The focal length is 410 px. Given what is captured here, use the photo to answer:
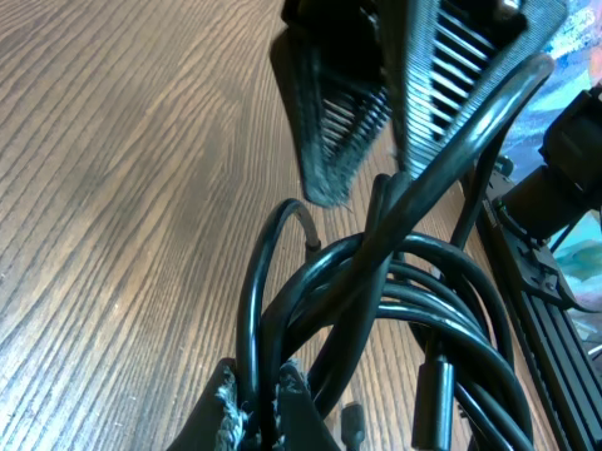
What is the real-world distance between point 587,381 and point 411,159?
34.5 centimetres

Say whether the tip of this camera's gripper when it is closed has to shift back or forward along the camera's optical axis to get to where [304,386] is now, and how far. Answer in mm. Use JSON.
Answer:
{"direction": "back", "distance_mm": 20}

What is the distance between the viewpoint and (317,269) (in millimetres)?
105

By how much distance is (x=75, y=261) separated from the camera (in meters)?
0.21

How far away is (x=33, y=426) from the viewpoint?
0.16 m

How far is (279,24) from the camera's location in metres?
0.59

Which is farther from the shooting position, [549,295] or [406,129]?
[549,295]

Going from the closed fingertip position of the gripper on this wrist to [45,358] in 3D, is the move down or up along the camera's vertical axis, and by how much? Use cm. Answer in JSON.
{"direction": "down", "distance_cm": 2.7}

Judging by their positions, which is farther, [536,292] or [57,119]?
[536,292]

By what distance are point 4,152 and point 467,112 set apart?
25.2 centimetres

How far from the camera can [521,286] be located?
0.40 m

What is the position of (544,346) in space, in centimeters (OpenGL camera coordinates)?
(20.3, -10.2, -36.0)

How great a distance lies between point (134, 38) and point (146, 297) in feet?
0.94

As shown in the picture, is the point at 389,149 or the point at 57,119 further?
the point at 389,149

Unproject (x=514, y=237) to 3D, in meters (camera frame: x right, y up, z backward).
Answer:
(0.220, -0.012, -0.443)

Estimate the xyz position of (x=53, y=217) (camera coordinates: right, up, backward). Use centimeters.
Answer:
(-14.2, 0.5, -22.0)

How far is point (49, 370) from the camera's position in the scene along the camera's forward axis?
6.81 inches

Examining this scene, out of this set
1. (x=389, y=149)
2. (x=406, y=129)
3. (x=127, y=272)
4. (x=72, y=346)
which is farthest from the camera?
(x=389, y=149)

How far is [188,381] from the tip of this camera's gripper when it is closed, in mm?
128

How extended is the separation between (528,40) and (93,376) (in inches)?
8.56

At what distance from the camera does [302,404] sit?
2.66 inches

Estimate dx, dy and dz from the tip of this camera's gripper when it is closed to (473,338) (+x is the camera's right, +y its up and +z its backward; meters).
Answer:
(0.055, 0.004, -0.016)

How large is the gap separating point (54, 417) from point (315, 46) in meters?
0.20

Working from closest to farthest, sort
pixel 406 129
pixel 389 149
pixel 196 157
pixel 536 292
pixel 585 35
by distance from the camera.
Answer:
1. pixel 406 129
2. pixel 196 157
3. pixel 536 292
4. pixel 389 149
5. pixel 585 35

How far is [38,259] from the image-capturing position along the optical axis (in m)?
0.20

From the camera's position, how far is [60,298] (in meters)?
0.20

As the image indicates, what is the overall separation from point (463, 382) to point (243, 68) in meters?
0.41
